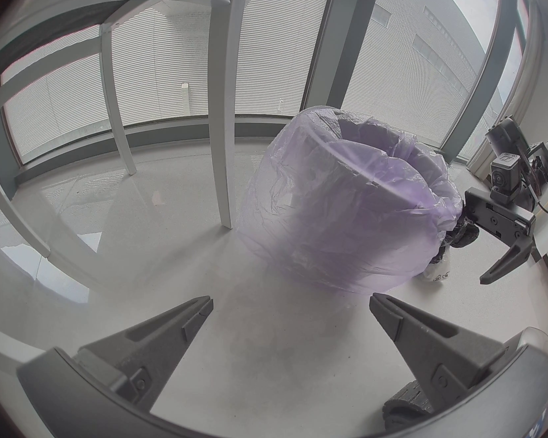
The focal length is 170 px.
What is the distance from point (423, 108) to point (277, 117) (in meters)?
0.963

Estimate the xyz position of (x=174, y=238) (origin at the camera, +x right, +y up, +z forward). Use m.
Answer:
(-0.202, -0.040, 0.321)

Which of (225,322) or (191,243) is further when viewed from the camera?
(191,243)

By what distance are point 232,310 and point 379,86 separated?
1017 millimetres

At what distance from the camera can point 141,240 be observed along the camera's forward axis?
1.003 feet

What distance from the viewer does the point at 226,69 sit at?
0.462 feet

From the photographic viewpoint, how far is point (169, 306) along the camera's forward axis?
0.242 metres

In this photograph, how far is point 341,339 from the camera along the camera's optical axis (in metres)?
0.244

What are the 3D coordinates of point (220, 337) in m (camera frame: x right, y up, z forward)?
(-0.085, -0.181, 0.228)

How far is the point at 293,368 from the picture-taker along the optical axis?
0.212 m

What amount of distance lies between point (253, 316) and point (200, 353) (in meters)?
0.101

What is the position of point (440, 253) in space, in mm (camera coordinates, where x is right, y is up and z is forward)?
(383, -85, 290)

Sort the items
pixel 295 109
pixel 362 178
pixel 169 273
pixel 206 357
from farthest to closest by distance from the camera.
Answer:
pixel 295 109 > pixel 169 273 > pixel 206 357 > pixel 362 178

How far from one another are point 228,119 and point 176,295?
280mm

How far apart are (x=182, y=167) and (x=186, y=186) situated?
0.095 metres

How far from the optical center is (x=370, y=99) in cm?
64.5

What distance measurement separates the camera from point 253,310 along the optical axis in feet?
0.858

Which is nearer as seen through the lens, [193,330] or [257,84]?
[193,330]

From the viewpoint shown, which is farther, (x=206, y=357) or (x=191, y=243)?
(x=191, y=243)

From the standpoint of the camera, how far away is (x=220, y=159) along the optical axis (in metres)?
0.230

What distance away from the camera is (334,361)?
0.723 ft

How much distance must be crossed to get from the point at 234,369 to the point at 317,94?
76.4 cm

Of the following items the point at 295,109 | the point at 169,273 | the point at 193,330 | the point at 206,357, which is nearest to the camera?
the point at 193,330
